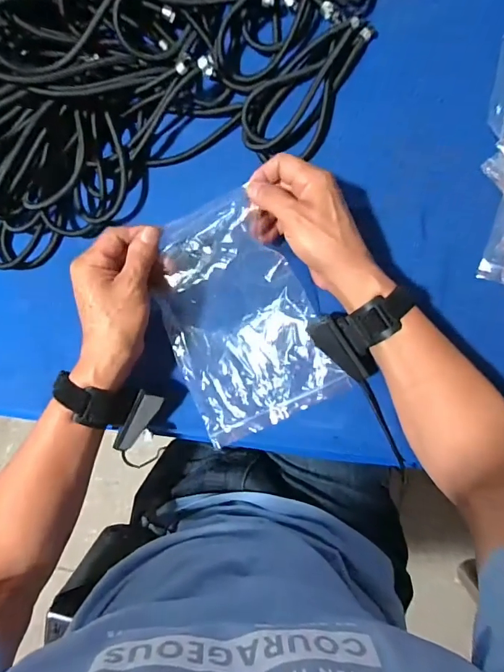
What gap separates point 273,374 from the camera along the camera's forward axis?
0.437 m

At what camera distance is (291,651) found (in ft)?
0.843

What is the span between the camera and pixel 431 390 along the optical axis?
0.352m

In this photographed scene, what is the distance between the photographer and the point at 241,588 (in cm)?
34.6

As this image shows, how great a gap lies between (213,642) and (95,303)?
277 millimetres

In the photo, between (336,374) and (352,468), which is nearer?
(336,374)

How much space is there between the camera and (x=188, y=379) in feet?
1.463

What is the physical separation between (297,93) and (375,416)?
359mm

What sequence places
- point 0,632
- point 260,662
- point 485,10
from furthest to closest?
point 485,10
point 0,632
point 260,662

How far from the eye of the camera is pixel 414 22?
1.558ft

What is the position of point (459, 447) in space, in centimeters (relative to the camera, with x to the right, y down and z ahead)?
(17.5, 9.4, 34.7)

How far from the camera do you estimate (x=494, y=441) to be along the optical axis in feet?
1.104

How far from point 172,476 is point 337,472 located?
22.5 centimetres

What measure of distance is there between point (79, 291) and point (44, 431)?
0.127 metres

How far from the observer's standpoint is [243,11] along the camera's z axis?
19.23 inches

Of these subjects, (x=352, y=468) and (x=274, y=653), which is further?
(x=352, y=468)

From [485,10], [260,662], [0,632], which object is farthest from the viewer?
[485,10]

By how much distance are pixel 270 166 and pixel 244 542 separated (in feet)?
1.158

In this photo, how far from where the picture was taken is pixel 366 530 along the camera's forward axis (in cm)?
47.3

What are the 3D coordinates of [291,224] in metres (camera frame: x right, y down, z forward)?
(0.035, -0.095, 0.367)

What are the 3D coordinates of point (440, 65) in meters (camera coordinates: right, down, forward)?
(0.203, -0.289, 0.462)

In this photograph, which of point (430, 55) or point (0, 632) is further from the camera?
point (430, 55)

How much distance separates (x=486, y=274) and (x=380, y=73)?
0.249m
